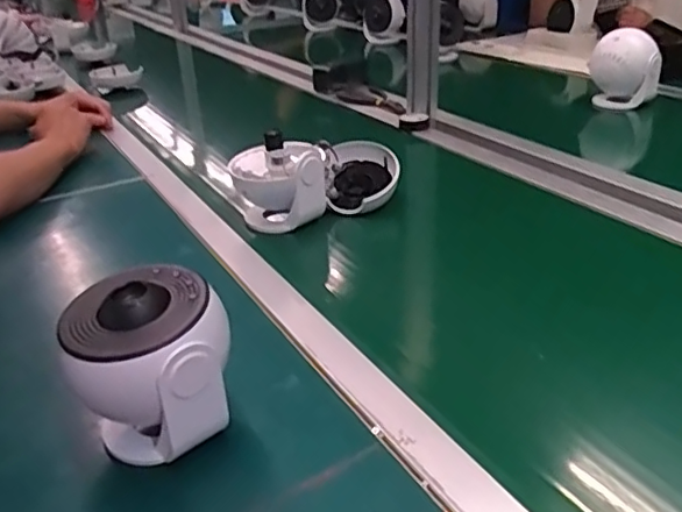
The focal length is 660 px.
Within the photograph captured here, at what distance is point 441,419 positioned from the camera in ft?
4.813

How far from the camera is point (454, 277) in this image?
1.376 meters

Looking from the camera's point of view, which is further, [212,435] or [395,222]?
[395,222]

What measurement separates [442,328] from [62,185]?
819 mm

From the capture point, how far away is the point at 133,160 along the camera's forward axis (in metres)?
1.018

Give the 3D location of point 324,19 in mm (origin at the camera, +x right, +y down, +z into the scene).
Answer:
(-53, -742, 2073)

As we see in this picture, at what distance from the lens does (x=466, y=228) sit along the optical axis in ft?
4.284

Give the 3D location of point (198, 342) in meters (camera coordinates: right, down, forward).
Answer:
(-0.094, 0.057, 0.436)

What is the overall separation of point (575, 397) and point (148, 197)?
3.172 ft

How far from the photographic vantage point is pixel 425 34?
1.099 m

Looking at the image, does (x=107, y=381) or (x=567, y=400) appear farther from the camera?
(x=567, y=400)

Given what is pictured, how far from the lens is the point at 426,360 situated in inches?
57.27

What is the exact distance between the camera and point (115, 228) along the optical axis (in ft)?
2.757

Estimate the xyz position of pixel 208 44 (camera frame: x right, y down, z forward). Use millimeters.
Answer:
(-449, -718, 2251)

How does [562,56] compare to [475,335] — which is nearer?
[475,335]

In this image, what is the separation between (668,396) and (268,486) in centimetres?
109.4

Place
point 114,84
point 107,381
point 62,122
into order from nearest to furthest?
point 107,381
point 62,122
point 114,84

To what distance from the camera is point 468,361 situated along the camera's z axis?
1433 millimetres

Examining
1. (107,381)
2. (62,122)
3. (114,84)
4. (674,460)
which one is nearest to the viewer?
(107,381)

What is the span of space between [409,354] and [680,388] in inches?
21.14

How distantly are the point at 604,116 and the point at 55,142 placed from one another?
952 millimetres

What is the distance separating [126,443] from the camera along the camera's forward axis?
1.601ft

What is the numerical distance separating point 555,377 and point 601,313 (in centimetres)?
17.0
